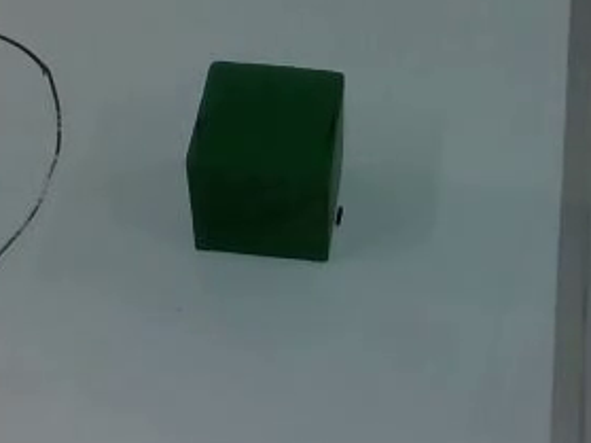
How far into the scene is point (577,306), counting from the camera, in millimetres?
453 millimetres
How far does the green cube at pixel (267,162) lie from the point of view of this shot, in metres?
0.431 metres
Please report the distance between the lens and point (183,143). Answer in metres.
0.505 metres
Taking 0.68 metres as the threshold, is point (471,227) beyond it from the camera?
no
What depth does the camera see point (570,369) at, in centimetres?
43.6 centimetres
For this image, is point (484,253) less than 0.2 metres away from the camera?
no
